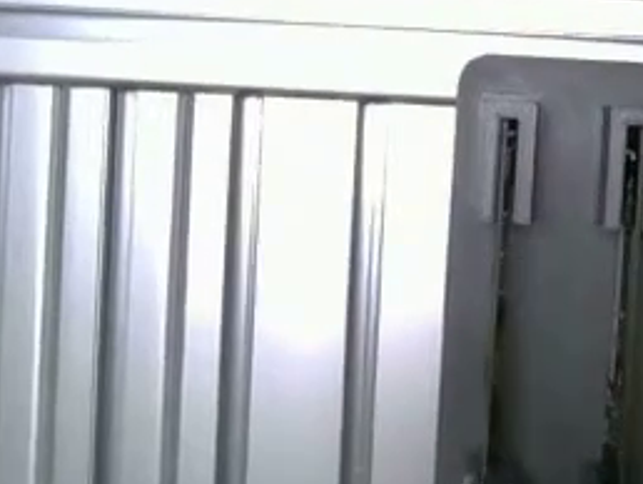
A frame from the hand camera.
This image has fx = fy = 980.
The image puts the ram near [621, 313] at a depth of 28.8 cm.
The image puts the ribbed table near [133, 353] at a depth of 33.3 cm.
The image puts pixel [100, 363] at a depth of 33.6 cm.
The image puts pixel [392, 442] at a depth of 32.0 cm.
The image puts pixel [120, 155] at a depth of 32.8 cm.
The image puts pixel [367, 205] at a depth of 31.6 cm.
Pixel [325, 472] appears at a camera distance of 32.6 cm.
